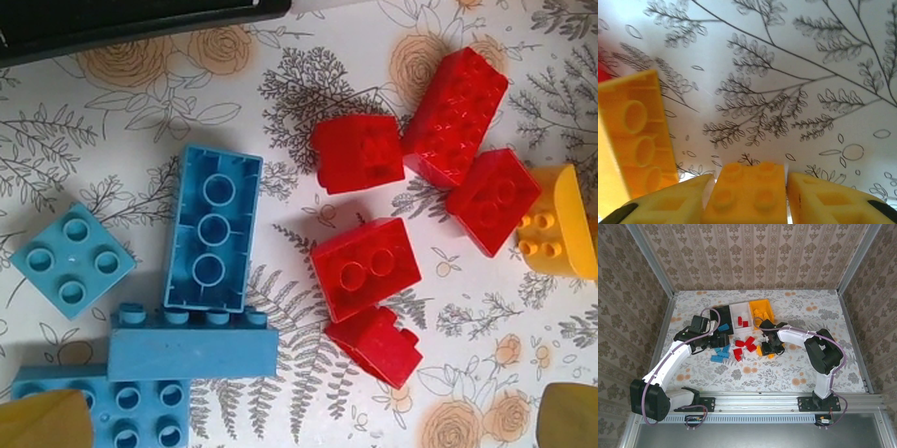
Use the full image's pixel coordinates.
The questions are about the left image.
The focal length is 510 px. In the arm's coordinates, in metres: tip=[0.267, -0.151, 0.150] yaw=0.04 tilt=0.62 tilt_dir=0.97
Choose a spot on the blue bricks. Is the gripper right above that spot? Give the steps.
Blue bricks: pixel (209, 229)
Going straight down, the gripper lands at: (201, 323)
Offset right in the image ≈ 0.005 m
Offset up in the image ≈ 0.035 m
Image right, in the arm's axes = (cos(yaw), sin(yaw)) = (cos(0.04), sin(0.04)) = (0.999, 0.040)
Image up, in the arm's axes = (-sin(yaw), cos(yaw)) = (-0.040, 0.999)
Move = offset right × image right + offset up × image up = 0.005 × (0.999, 0.040) + 0.035 × (-0.040, 0.999) = (0.004, 0.035) m
Goal = tip + move = (0.267, -0.151) + (0.004, 0.035) = (0.271, -0.116) m
Distance to move = √(0.004² + 0.035²) = 0.035 m
Lined up (within 0.02 m)? 0.035 ≥ 0.02, so no
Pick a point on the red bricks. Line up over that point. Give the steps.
Red bricks: pixel (367, 264)
Going straight down, the gripper lands at: (201, 323)
Offset right in the image ≈ 0.076 m
Offset up in the image ≈ 0.019 m
Image right, in the arm's axes = (cos(yaw), sin(yaw)) = (cos(0.04), sin(0.04)) = (0.999, 0.040)
Image up, in the arm's axes = (-sin(yaw), cos(yaw)) = (-0.040, 0.999)
Move = offset right × image right + offset up × image up = 0.076 × (0.999, 0.040) + 0.019 × (-0.040, 0.999) = (0.075, 0.022) m
Goal = tip + move = (0.267, -0.151) + (0.075, 0.022) = (0.342, -0.129) m
Distance to move = √(0.075² + 0.022²) = 0.078 m
Lined up before moving (within 0.02 m)? 0.078 ≥ 0.02, so no
